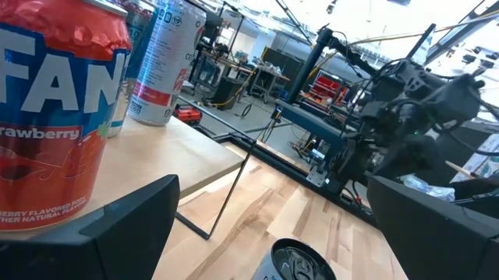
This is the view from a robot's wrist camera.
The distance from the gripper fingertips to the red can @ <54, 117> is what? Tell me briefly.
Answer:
approx 4.1 inches
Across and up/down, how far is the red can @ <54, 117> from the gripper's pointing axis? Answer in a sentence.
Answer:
The gripper should go 3.9 inches to the left and 1.1 inches up.
